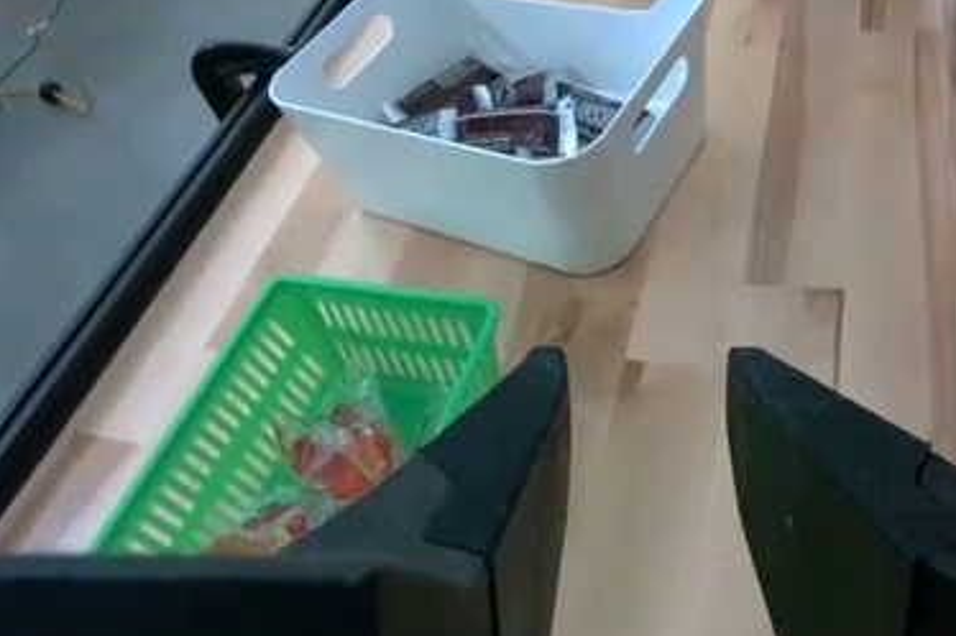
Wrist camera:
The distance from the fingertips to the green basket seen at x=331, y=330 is 28.0 centimeters.
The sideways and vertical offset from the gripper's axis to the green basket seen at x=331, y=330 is 11.8 centimeters left and 10.7 centimeters down.
